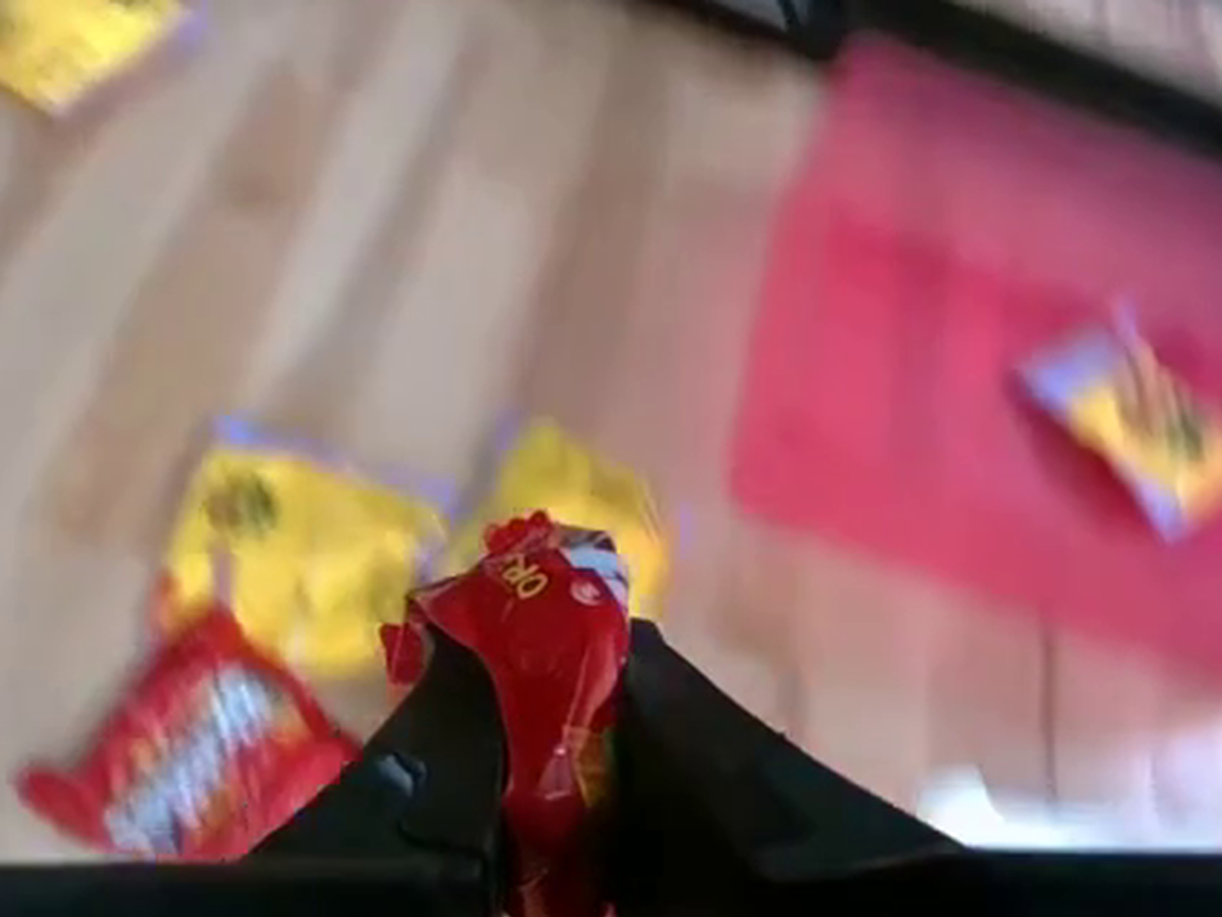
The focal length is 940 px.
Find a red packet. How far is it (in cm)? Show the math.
Position in the image: (220, 751)
Opposite edges: (101, 846), (289, 674)
Size in pixels = sqrt((289 - 101)^2 + (846 - 674)^2) = 255 px
Real size: about 6.8 cm
Depth = focal length * real size / size in pixels = 940 * 6.8 / 255 = 25.1 cm
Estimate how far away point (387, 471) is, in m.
0.320
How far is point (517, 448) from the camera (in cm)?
32.5
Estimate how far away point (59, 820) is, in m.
0.255
